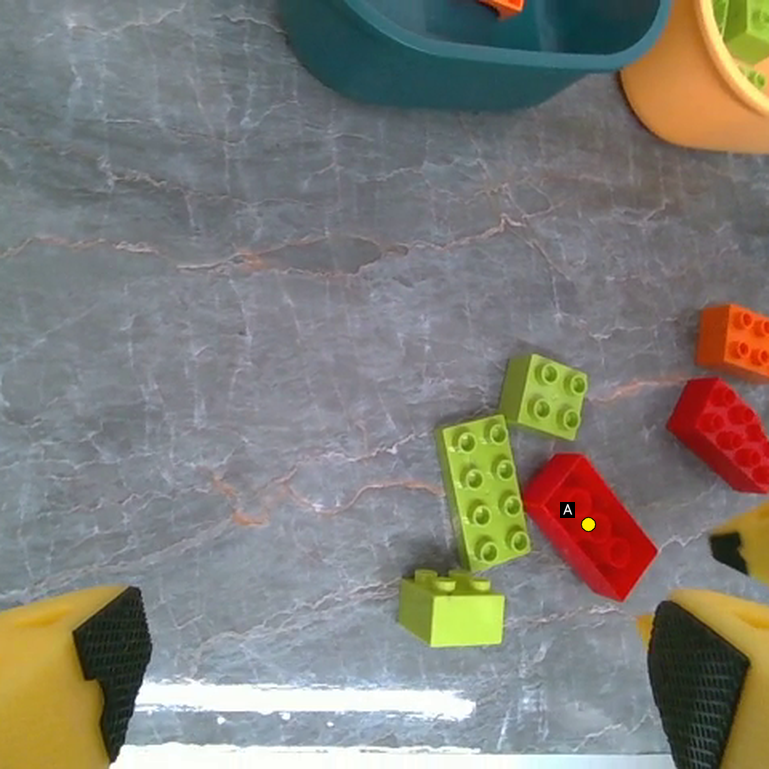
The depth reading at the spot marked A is 27.9 cm.
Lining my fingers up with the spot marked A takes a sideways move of 8.4 cm to the right.
